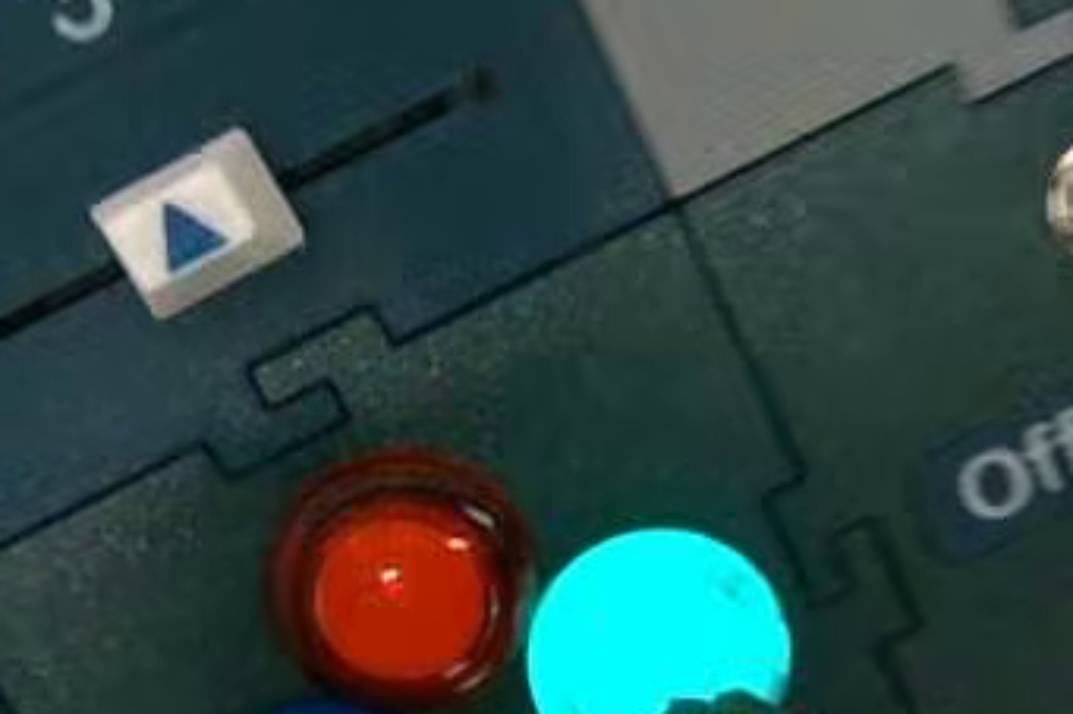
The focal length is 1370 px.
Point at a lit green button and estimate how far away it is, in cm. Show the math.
Position in the image: (656, 643)
Endpoints: (526, 678), (772, 590)
Size in pixels = sqrt((772 - 526)^2 + (678 - 590)^2) = 261 px
Physical size: about 3.3 cm
Distance = focal length * physical size / size in pixels = 1370 * 3.3 / 261 = 17.3 cm
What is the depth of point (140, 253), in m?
0.141
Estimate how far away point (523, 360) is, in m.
0.163
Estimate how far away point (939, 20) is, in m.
0.160
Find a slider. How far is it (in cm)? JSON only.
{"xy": [199, 237], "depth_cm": 14.1}
